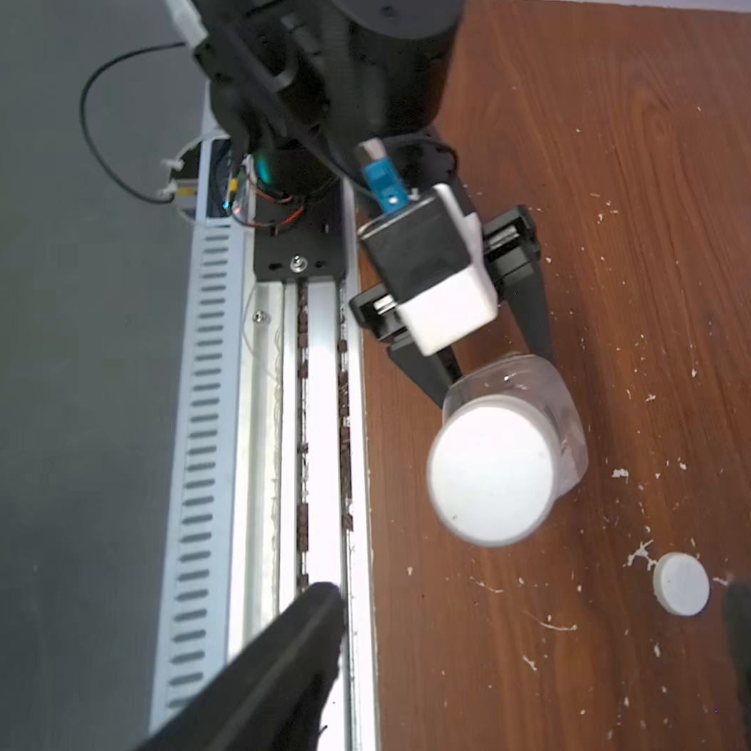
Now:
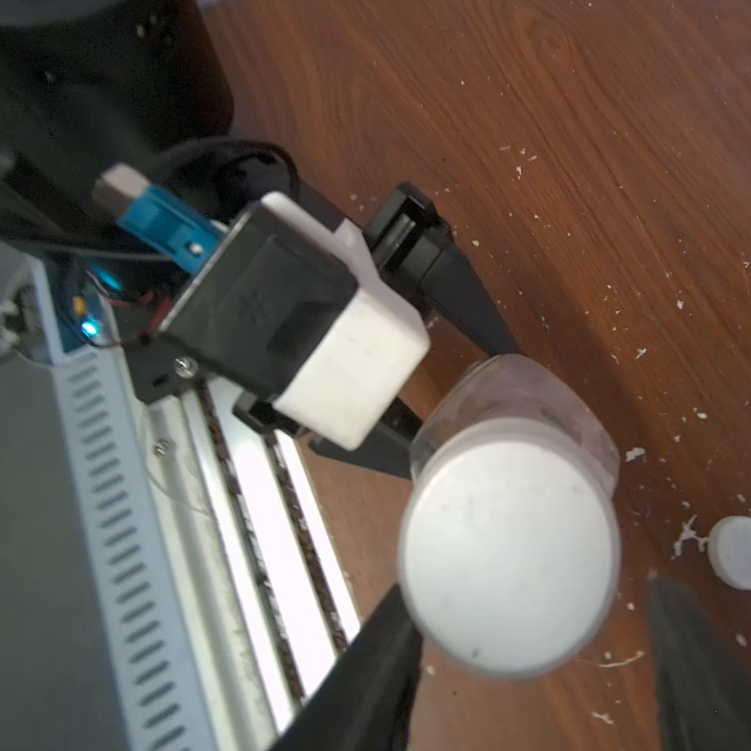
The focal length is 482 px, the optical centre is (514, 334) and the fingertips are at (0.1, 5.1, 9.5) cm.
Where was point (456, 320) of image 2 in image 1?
[516, 313]
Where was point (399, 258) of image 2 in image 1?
[498, 253]
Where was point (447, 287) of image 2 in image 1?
[521, 288]
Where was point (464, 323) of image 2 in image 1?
[521, 318]
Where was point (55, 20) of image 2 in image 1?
[392, 35]
